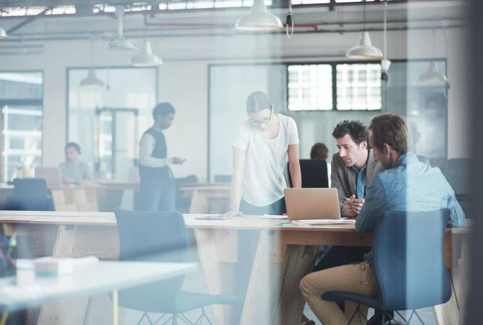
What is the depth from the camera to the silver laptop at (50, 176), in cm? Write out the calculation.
Opposite edges: (35, 176), (61, 176)
True size across the view ≈ 30.9 cm
Size in the image = 61 − 35 = 26 px
Focal length ≈ 700 px
Depth = focal length × true size ÷ size in the image = 700 × 30.9 ÷ 26 = 831.9 cm
